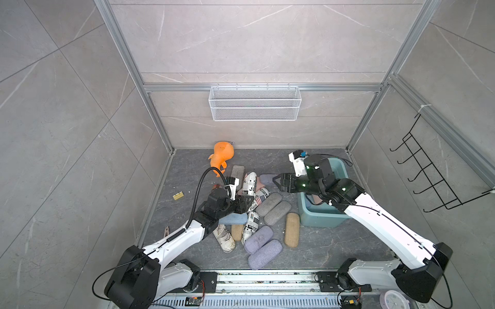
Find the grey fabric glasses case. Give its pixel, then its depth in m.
(280, 210), 0.916 m
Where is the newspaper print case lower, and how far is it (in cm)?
(252, 225), 86.1 cm
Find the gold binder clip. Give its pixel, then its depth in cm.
(177, 196), 98.8 cm
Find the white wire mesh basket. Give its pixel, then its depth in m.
(226, 105), 0.901 m
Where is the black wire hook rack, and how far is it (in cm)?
(438, 183), 64.2 cm
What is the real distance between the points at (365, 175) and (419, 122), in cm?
42.9
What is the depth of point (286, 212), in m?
0.923
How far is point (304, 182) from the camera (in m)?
0.602
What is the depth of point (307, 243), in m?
0.853
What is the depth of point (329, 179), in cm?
53.6
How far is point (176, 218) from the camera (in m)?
0.929
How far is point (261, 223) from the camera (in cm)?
91.2
